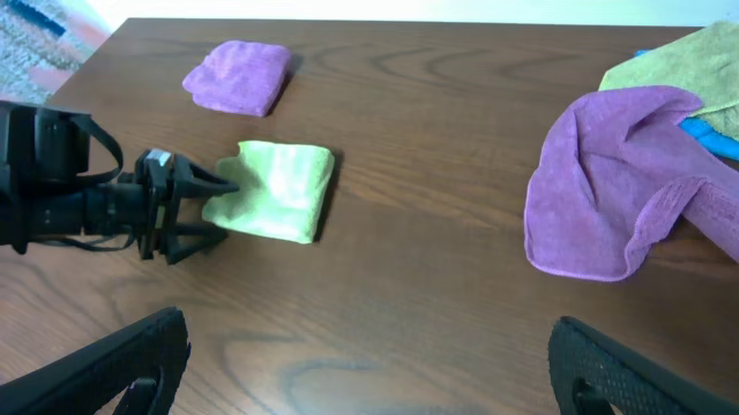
would 200 mm of forward travel leave the gripper short of the cloth at x=621, y=186
Answer:
Yes.
Is the cloth at x=621, y=186 positioned to the left or right of the gripper in this frame?
Answer:
Right.
